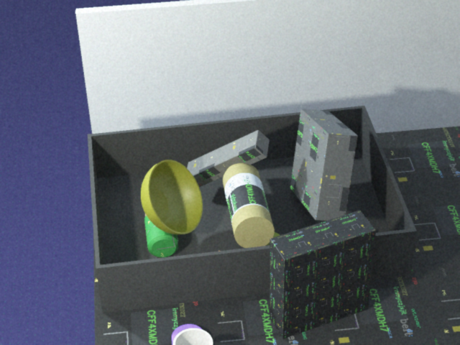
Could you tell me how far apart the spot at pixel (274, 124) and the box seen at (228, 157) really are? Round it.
approximately 0.2m

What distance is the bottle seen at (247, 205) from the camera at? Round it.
approximately 1.9m

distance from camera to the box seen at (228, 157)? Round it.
approximately 2.1m

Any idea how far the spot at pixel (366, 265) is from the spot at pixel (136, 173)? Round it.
approximately 0.6m

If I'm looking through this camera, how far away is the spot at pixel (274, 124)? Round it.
approximately 2.2m

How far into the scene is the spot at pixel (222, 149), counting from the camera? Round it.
approximately 2.1m

